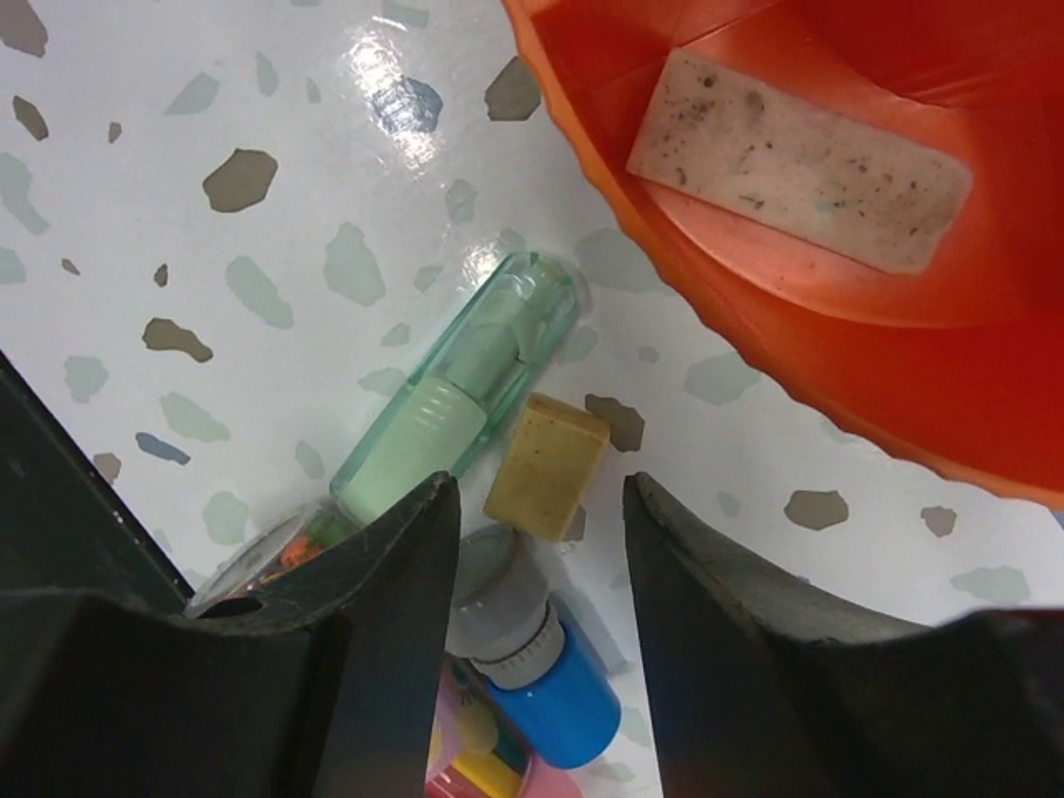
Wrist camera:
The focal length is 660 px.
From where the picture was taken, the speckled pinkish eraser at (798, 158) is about 10.6 cm away.
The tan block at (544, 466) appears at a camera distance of 16.1 cm.
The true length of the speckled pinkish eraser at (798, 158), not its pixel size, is 5.3 cm.
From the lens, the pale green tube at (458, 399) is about 15.7 cm away.
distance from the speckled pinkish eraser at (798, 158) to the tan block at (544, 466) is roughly 8.8 cm
